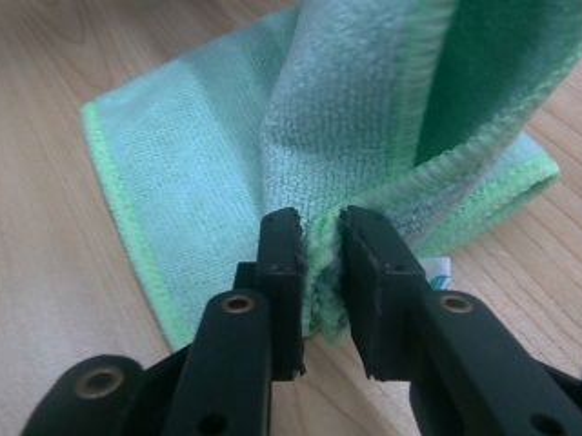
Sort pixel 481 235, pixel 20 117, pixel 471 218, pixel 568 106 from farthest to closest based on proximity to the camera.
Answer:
pixel 20 117 → pixel 568 106 → pixel 481 235 → pixel 471 218

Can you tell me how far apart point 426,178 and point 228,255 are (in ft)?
0.216

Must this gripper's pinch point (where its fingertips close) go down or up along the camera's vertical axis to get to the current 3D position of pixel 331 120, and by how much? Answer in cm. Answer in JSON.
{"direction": "up", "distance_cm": 3.2}

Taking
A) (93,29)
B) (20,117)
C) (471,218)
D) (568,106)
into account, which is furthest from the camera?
(93,29)

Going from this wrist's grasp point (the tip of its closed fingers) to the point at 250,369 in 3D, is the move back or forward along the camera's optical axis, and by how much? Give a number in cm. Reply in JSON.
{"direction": "back", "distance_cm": 5.8}

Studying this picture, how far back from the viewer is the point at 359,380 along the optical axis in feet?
0.374

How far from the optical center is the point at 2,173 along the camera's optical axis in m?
0.158

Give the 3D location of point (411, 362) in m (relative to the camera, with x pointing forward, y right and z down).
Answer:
(0.073, 0.022, 0.027)

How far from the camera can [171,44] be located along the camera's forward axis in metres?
0.184

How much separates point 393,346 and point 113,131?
14.1 cm

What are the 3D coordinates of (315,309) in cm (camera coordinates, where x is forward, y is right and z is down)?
(9.3, 0.6, 2.2)

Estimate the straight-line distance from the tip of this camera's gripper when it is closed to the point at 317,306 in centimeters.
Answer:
2.4

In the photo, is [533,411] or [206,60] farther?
[206,60]

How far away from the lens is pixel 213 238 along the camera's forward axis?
0.447 feet

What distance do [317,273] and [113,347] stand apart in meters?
0.076

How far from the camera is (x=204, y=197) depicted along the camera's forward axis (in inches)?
5.65

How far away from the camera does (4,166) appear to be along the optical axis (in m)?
0.160

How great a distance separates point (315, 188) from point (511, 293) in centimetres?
7.0

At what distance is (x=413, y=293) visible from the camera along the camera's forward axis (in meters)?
0.071

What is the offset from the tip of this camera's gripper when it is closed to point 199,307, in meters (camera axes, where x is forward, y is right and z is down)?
(0.014, -0.037, 0.022)

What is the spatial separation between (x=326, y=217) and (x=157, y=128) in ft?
0.310

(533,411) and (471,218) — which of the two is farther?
(471,218)

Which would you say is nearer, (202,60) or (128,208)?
(128,208)

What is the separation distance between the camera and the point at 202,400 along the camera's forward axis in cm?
4.9

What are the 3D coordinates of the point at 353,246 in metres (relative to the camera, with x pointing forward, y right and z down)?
(0.085, 0.013, 0.006)

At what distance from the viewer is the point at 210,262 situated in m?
0.131

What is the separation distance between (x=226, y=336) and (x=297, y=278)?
0.058 feet
